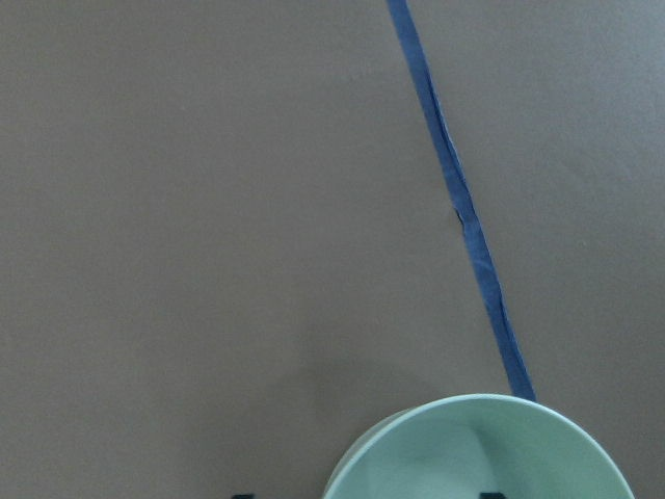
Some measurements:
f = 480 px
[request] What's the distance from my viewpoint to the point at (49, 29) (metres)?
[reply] I'd estimate 0.209 metres.
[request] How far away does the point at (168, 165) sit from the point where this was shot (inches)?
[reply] The camera is 8.2 inches from the point at (168, 165).
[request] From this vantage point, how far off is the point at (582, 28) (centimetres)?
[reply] I'd estimate 24.9 centimetres.
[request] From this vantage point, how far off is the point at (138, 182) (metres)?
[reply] 0.206 metres from the camera.
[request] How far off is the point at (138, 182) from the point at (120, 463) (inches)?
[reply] Looks like 4.5 inches.
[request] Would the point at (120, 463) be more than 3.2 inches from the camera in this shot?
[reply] yep
